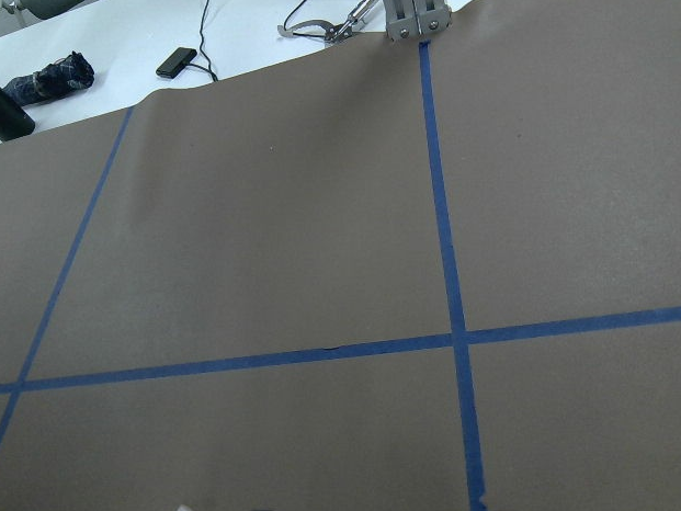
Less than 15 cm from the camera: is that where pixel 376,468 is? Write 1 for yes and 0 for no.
0
